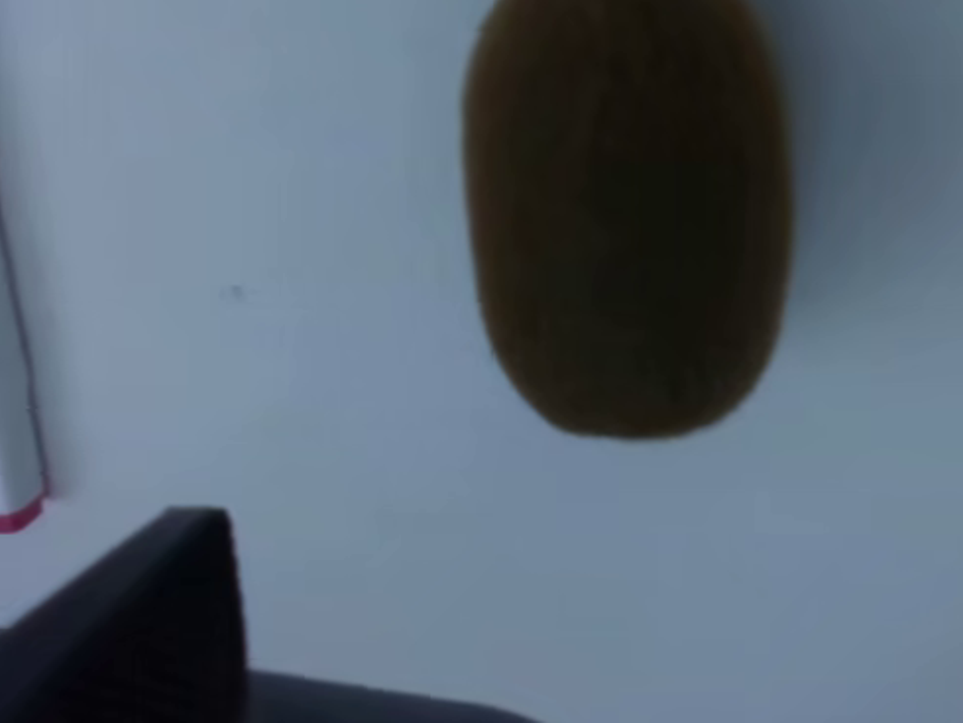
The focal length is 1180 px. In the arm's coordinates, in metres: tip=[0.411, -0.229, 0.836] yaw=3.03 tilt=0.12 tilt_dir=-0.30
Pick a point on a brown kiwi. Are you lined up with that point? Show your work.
Brown kiwi: at (629, 183)
Spot straight below the gripper: (695, 301)
Offset right in the image ≈ -0.010 m
Offset up in the image ≈ 0.018 m
Image right, in the arm's axes = (cos(yaw), sin(yaw)) = (cos(3.03), sin(3.03)) = (-0.994, 0.111)
Image up, in the arm's axes = (-sin(yaw), cos(yaw)) = (-0.111, -0.994)
Move = offset right × image right + offset up × image up = -0.010 × (-0.994, 0.111) + 0.018 × (-0.111, -0.994) = (0.008, -0.019) m
Target = tip + move = (0.411, -0.229) + (0.008, -0.019) = (0.419, -0.248) m
Distance to move = √(0.008² + (-0.019)²) = 0.021 m
Lined up (within 0.02 m)? 0.021 ≥ 0.02, so no
